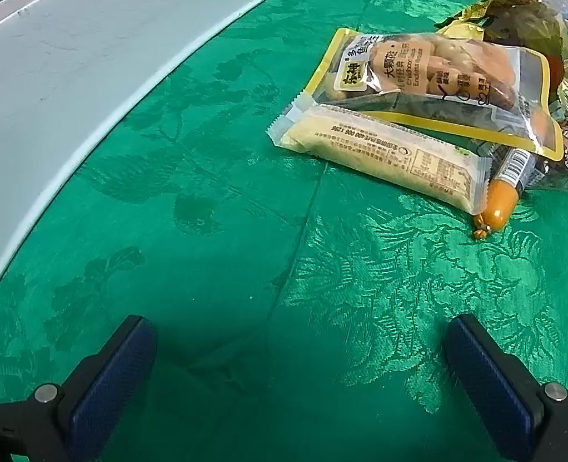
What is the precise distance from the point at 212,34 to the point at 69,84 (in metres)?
0.165

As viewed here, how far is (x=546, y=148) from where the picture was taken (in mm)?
131

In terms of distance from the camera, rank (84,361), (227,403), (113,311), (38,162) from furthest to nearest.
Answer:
(38,162)
(113,311)
(227,403)
(84,361)

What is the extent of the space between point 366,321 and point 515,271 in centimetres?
7.1

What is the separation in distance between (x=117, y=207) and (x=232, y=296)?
7.6cm

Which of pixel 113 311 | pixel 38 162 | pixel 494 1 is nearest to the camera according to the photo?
pixel 113 311

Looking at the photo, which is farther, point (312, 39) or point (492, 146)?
point (312, 39)

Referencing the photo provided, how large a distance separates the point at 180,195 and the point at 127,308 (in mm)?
58

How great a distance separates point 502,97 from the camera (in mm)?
142

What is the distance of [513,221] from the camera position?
0.451ft

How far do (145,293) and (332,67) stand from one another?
6.27 inches

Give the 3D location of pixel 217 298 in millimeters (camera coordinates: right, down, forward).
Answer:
(-24, 25, 123)

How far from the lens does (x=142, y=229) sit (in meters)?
0.144

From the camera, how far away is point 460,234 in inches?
5.32

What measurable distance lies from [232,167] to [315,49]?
14.8cm

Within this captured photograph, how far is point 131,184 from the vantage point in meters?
0.161

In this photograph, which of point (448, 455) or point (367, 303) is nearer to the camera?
point (448, 455)

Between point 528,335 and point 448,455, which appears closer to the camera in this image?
point 448,455

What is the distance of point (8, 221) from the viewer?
0.426ft

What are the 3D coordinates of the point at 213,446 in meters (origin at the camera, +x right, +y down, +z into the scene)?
(-0.023, 0.068, 0.091)

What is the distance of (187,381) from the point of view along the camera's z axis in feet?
0.342

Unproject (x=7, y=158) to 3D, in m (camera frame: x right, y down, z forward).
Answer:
(-0.133, -0.033, 0.121)

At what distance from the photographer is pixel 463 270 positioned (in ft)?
0.406
